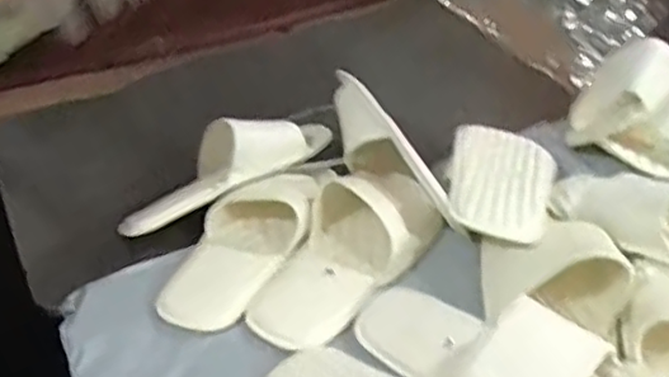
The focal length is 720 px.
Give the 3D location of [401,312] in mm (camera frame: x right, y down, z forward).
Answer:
(56, 106, 619)

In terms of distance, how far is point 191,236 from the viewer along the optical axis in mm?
708

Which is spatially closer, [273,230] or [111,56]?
[273,230]

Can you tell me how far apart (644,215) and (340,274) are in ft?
0.884

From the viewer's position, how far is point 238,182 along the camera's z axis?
2.384 feet

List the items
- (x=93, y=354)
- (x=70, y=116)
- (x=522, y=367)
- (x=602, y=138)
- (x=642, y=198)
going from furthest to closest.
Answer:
(x=70, y=116)
(x=602, y=138)
(x=642, y=198)
(x=93, y=354)
(x=522, y=367)

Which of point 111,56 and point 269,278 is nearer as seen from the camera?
point 269,278

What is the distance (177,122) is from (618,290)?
688mm

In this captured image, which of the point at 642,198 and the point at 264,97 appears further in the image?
the point at 264,97

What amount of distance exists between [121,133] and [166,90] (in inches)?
3.84

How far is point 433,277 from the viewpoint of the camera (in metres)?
0.650

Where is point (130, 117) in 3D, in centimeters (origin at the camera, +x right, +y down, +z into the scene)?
(-29.5, -10.2, 103.0)

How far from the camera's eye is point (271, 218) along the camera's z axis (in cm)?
71.7

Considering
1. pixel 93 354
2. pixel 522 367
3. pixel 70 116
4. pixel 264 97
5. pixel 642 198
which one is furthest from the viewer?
pixel 264 97

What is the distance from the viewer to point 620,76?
79.8cm

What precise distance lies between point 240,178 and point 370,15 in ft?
1.500

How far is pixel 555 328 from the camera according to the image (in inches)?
20.15

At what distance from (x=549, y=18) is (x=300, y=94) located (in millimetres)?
378

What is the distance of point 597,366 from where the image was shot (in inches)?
20.11

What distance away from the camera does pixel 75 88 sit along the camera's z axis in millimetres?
961

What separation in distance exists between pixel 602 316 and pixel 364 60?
637mm

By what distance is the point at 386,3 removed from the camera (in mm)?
1085

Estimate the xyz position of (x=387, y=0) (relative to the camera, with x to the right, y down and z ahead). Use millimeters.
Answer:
(73, -268, 1083)
